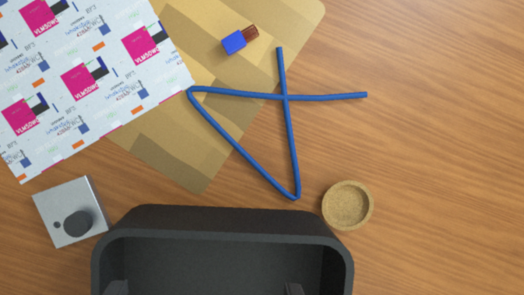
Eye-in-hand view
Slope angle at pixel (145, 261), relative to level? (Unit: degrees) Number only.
0
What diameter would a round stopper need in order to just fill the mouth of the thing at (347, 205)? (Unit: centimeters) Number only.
4.6
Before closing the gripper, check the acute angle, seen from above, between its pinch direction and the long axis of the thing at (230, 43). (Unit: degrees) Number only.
31
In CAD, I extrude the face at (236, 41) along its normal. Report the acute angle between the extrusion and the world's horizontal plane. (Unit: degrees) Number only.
90
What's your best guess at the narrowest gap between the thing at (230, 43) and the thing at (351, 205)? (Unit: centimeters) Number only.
16.6
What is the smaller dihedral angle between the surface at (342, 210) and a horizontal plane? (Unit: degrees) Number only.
0
